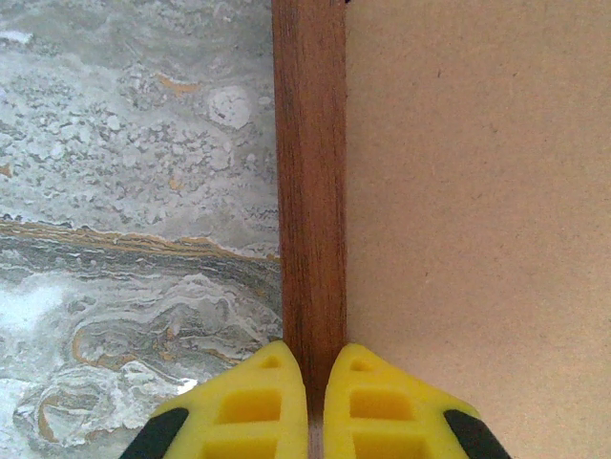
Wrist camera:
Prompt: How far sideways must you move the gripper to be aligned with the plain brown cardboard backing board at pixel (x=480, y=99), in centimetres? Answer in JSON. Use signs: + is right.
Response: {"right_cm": 4.1}

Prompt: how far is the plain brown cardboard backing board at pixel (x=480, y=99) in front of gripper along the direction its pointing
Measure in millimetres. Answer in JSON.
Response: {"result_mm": 29}

